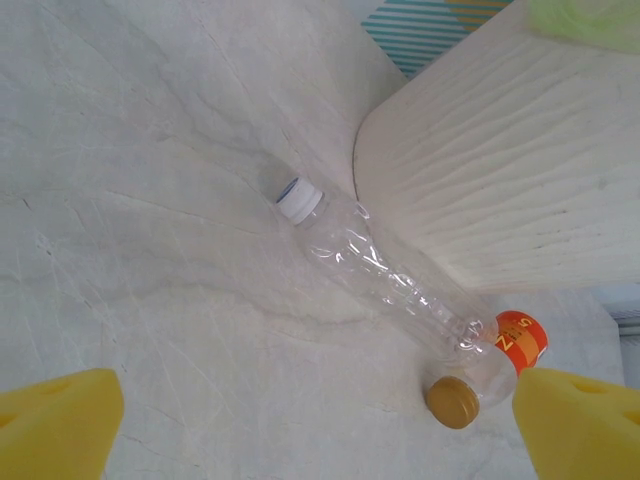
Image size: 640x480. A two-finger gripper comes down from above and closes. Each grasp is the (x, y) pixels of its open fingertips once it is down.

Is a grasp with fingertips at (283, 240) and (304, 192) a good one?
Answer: Yes

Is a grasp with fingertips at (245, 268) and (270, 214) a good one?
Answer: No

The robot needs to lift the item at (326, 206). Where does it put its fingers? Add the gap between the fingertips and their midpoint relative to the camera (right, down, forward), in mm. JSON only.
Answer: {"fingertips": [[265, 184], [325, 235]], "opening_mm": 63, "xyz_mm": [-14, -23, 300]}

